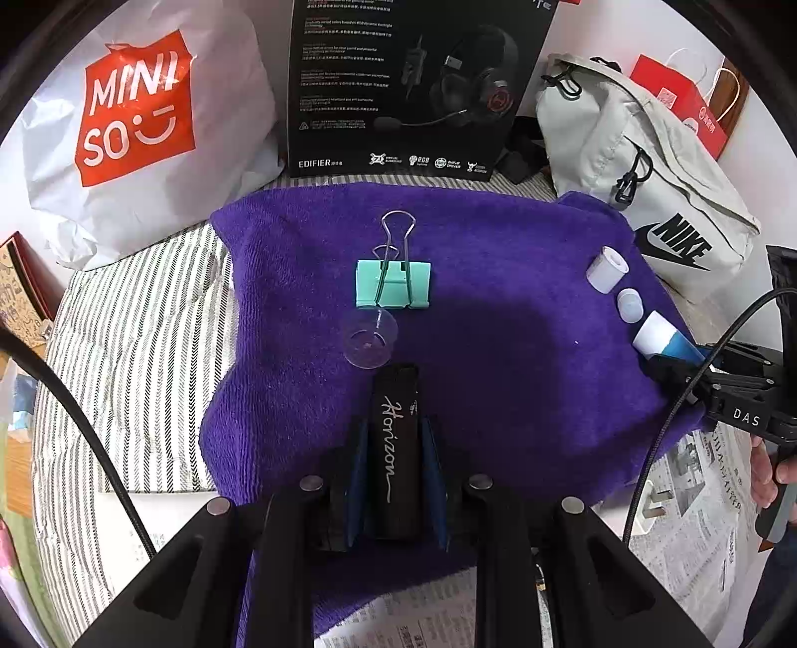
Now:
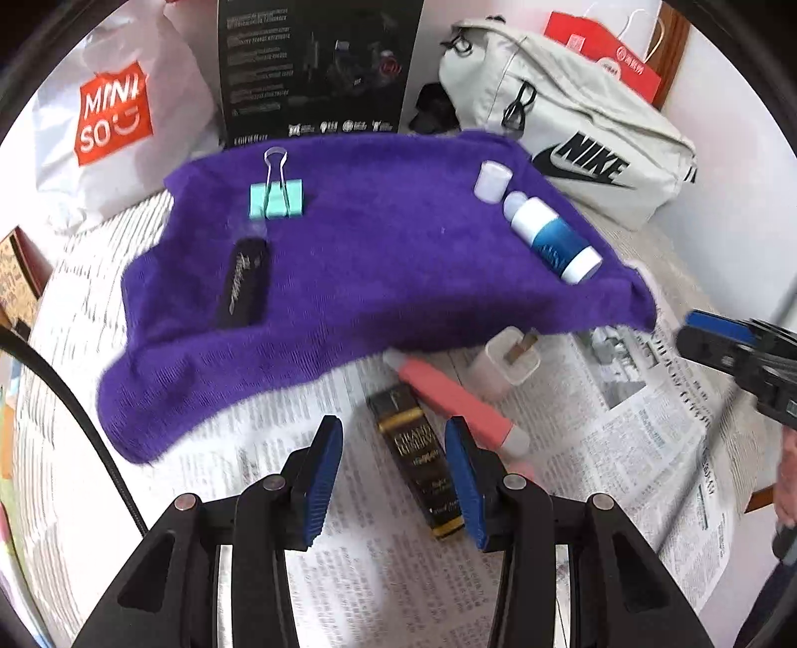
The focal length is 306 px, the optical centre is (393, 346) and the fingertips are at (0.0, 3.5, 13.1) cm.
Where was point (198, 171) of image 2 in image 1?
[266, 216]
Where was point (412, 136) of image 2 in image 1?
[527, 197]
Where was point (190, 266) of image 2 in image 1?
[282, 393]
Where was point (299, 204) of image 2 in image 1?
[425, 294]
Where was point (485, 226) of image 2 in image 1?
[606, 331]
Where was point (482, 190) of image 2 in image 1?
[597, 278]
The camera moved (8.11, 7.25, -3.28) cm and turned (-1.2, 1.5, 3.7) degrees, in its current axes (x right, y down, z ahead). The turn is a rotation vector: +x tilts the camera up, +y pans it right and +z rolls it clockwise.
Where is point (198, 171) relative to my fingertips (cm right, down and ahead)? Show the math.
Same point in image 1: (266, 216)
Lens distortion: too large to triangulate
Depth ≈ 18.6 cm
Right of the camera ≈ -16.4 cm
Down from the camera ≈ -14.7 cm
From the fingertips = (right, down, depth) - fingertips = (-16.4, -14.7, 18.6) - (0.0, 3.5, 13.1) = (-16.4, -18.2, 5.5) cm
If I closed now, would that point be between the fingertips? no
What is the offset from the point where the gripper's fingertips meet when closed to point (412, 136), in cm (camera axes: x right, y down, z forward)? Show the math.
Same point in image 1: (527, 197)
Lens distortion: too large to triangulate
Depth ≈ 24.6 cm
Right of the camera ≈ 1.8 cm
Down from the camera ≈ -20.4 cm
From the fingertips = (right, down, depth) - fingertips = (1.8, -20.4, 24.6) - (0.0, 3.5, 13.1) = (1.8, -23.9, 11.5) cm
If I closed now, would that point be between the fingertips? no
